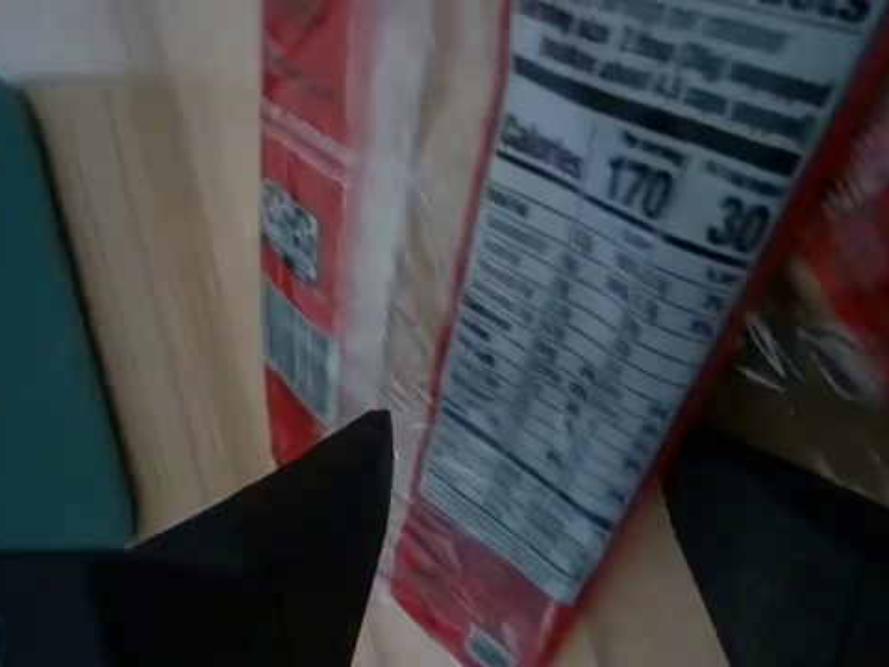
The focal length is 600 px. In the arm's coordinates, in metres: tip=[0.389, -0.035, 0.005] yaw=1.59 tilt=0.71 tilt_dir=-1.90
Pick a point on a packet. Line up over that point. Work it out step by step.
Packet: at (612, 317)
Where the gripper would land: (544, 442)
Error right in the image ≈ 0.015 m
Error up in the image ≈ 0.024 m
Image right, in the arm's axes = (cos(yaw), sin(yaw)) = (cos(1.59), sin(1.59)) = (-0.019, 1.000)
Image up, in the arm's axes = (-sin(yaw), cos(yaw)) = (-1.000, -0.019)
Move = error right × image right + error up × image up = 0.015 × (-0.019, 1.000) + 0.024 × (-1.000, -0.019) = (-0.024, 0.015) m
Target = tip + move = (0.389, -0.035) + (-0.024, 0.015) = (0.365, -0.020) m
Distance to move = √((-0.024)² + 0.015²) = 0.028 m
Already lined up (within 0.02 m)? 0.028 ≥ 0.02, so no
